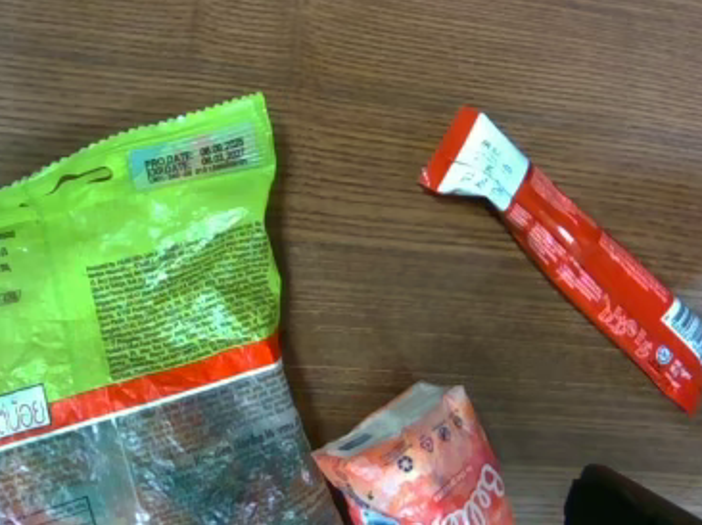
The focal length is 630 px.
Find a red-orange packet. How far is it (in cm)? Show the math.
Position in the image: (662, 334)
Opposite edges: (556, 285), (604, 229)
Size in pixels = √((604 − 556)² + (285 − 229)²) = 74 px
Actual size ≈ 2.8 cm
Depth = focal length × actual size / size in pixels = 630 × 2.8 / 74 = 23.8 cm
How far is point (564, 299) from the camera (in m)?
0.244
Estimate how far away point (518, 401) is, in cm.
24.1
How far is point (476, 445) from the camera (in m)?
0.195
